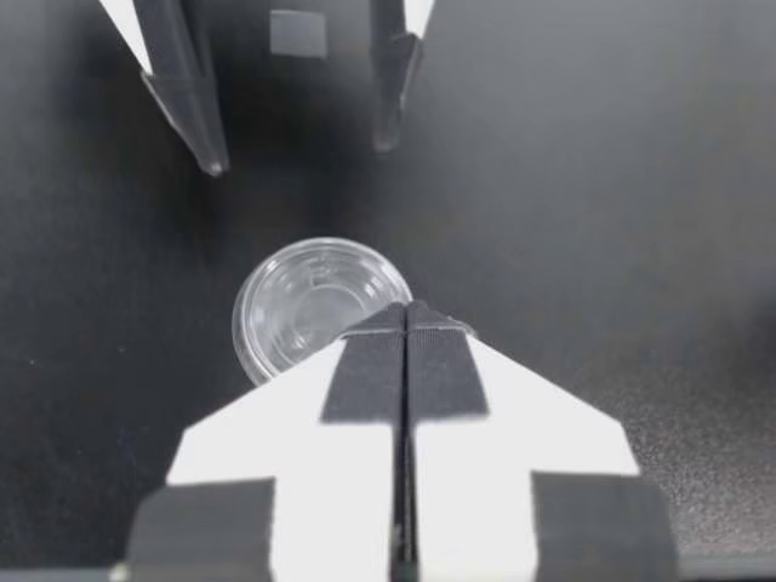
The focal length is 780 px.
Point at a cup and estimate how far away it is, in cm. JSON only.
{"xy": [319, 307], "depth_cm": 21.1}
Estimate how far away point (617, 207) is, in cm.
25.0
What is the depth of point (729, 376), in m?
0.235
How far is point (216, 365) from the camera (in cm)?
20.4
